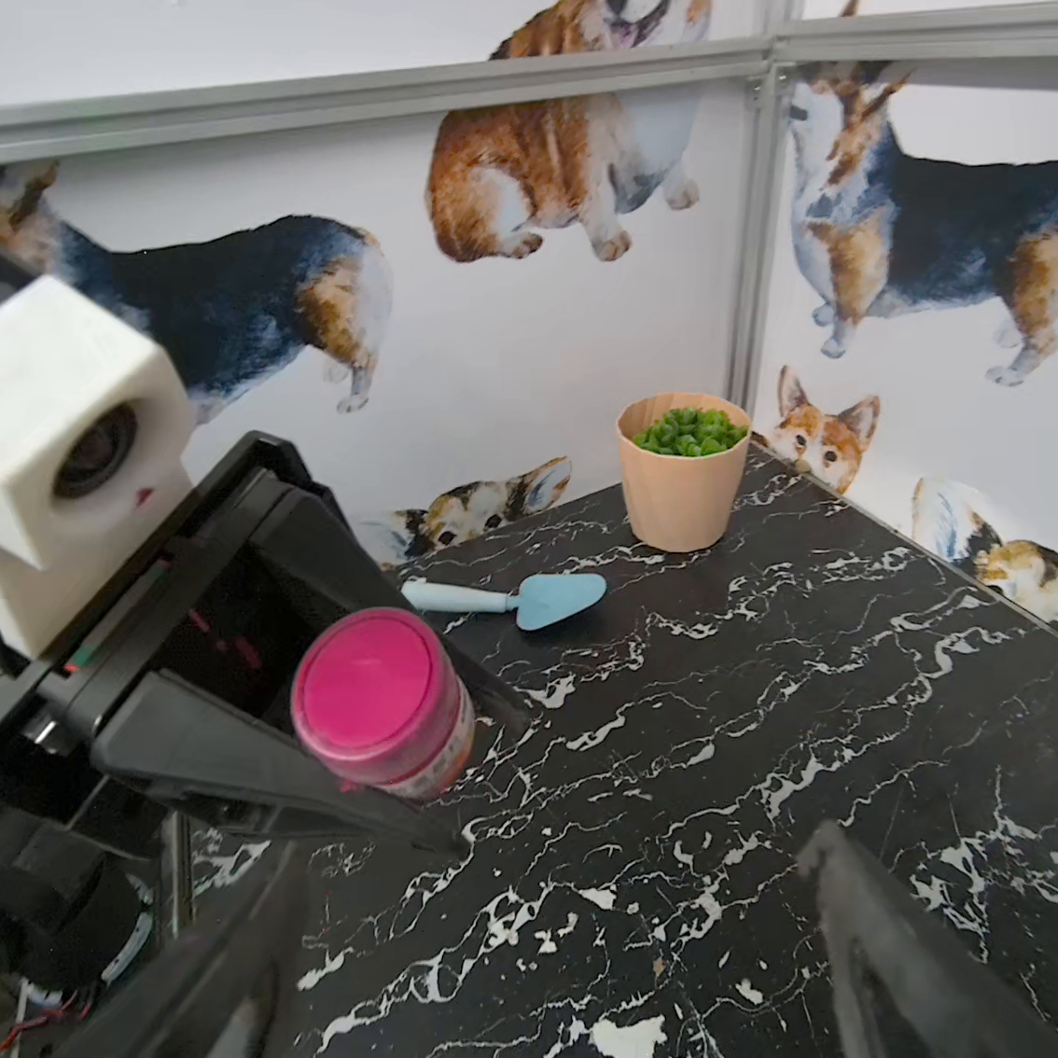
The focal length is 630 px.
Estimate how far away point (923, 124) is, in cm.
56.0
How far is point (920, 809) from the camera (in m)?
0.436
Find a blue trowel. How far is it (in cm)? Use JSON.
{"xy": [526, 602], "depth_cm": 60.8}
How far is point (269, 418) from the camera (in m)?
0.595
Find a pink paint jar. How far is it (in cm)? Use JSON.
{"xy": [382, 702], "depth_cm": 12.0}
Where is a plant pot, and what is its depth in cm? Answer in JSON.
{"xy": [683, 492], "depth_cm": 60.1}
